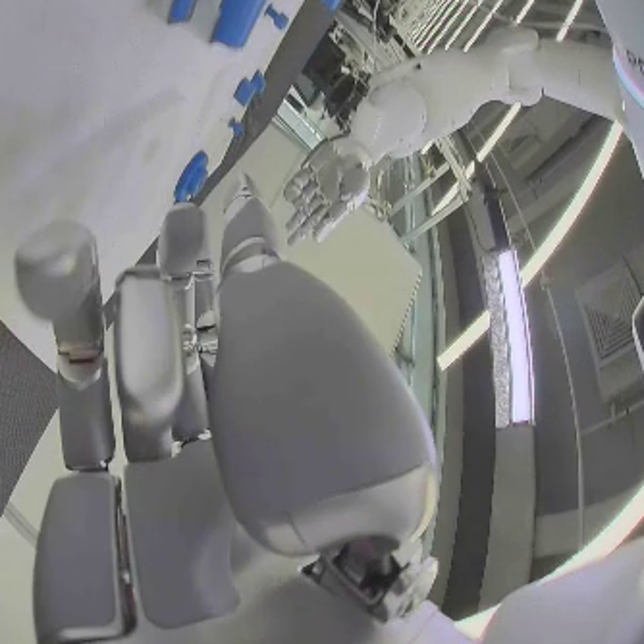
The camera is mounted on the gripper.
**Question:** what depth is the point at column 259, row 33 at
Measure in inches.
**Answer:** 7.3

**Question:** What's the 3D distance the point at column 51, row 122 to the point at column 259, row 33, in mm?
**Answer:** 218

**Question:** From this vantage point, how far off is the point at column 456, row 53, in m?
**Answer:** 0.310

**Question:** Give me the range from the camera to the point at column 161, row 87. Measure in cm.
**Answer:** 11.2

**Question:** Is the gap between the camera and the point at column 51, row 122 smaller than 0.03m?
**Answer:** No.

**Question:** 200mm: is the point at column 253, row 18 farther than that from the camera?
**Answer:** No.

